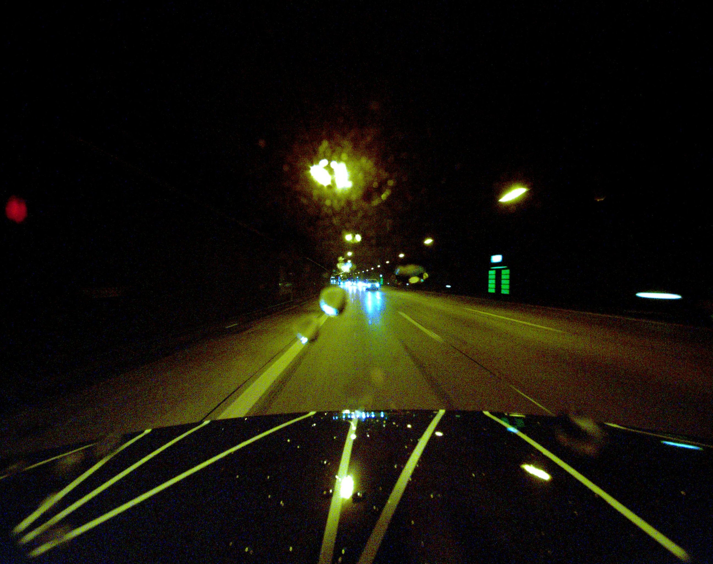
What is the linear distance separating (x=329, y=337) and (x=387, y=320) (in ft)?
12.4

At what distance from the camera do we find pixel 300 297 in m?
23.4

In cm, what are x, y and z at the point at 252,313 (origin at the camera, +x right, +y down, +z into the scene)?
(-527, 143, 1247)

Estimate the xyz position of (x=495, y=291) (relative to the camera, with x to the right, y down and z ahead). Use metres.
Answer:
(10.78, 0.54, 19.70)

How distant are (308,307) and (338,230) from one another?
5.57 m

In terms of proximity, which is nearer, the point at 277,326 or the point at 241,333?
the point at 241,333

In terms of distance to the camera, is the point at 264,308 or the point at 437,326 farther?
the point at 264,308

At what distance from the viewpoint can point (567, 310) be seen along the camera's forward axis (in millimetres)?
11736

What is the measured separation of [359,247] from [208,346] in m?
19.7

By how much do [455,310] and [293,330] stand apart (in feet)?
29.4

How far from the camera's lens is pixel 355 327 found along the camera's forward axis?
9228 millimetres

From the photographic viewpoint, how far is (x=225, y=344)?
7.19 meters

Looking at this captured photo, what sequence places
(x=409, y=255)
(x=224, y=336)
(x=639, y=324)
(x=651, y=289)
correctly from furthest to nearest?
(x=409, y=255) → (x=651, y=289) → (x=639, y=324) → (x=224, y=336)

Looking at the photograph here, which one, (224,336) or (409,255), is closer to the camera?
(224,336)

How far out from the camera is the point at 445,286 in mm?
30131

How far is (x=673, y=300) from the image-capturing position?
8.57 metres

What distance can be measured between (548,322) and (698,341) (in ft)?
11.2

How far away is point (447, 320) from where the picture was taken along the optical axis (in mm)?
10531

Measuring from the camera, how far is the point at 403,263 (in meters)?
46.8

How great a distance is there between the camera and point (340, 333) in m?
8.27

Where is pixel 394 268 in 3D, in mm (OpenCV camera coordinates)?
(9123, -3910, 61646)

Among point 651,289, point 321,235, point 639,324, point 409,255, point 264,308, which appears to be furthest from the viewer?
point 409,255

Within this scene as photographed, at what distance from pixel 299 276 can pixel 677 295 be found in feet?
71.6
